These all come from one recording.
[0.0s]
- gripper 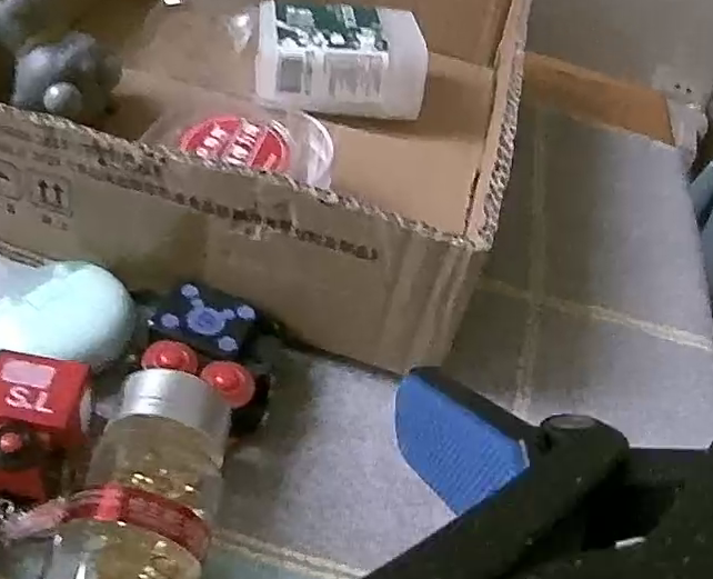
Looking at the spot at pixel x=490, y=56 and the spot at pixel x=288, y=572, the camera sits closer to the spot at pixel x=288, y=572.
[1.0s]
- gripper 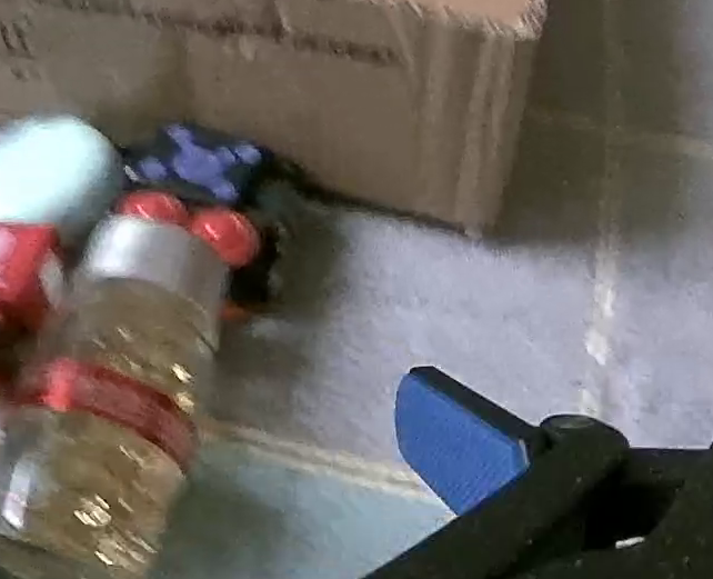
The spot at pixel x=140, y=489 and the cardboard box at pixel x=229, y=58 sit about 12 cm from each other.
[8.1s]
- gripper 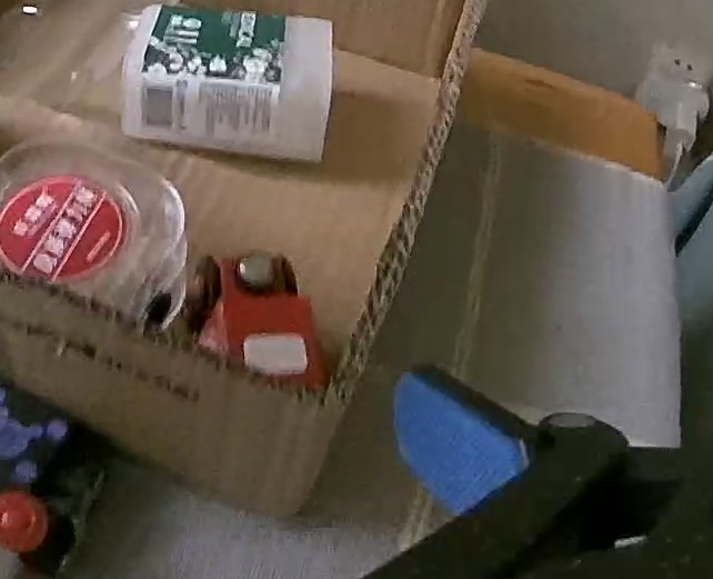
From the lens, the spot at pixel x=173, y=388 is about 22 cm away.
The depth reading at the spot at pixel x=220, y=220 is 32 cm.
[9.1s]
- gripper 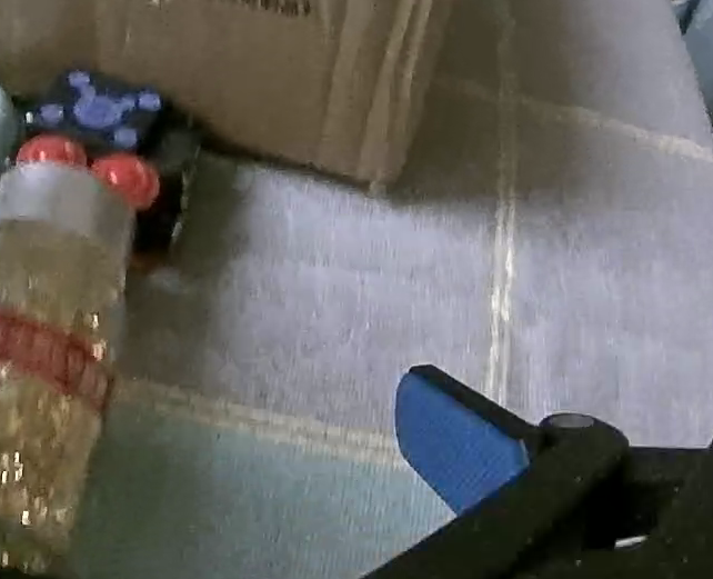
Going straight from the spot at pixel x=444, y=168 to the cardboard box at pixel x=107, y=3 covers 12 cm.
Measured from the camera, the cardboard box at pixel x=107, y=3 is 22 cm away.
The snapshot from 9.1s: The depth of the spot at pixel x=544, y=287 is 26 cm.
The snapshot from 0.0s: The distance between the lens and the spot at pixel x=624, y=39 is 99 cm.
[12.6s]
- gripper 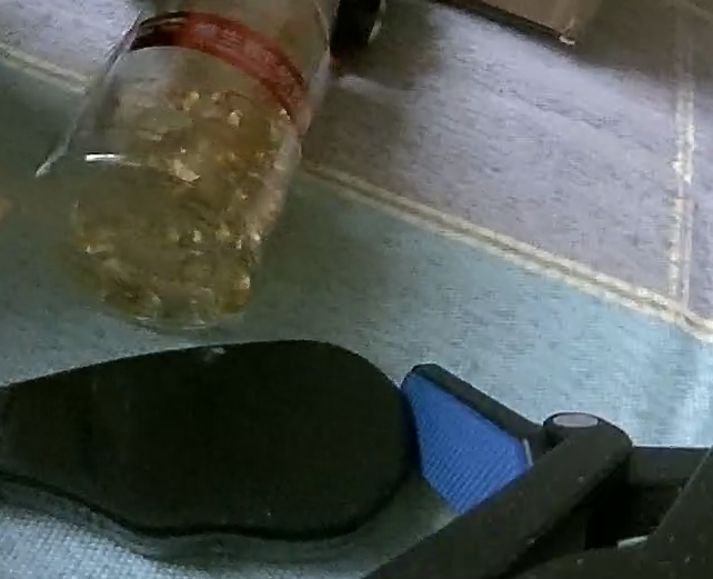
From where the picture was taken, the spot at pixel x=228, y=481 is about 12 cm away.
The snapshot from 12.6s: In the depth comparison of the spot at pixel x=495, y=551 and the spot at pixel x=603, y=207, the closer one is the spot at pixel x=495, y=551.
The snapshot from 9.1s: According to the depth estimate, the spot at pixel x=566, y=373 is 24 cm from the camera.
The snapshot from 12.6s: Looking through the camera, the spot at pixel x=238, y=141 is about 14 cm away.
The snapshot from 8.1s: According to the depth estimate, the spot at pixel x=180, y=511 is 26 cm from the camera.
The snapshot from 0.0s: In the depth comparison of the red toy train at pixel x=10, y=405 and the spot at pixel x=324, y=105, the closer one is the red toy train at pixel x=10, y=405.
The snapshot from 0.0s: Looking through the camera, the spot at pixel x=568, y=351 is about 36 cm away.
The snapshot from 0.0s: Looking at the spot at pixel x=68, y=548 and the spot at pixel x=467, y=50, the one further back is the spot at pixel x=467, y=50.
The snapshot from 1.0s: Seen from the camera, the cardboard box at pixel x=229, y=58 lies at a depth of 23 cm.
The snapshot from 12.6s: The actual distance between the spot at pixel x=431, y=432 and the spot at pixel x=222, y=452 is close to 3 cm.
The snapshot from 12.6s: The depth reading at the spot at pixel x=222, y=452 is 13 cm.
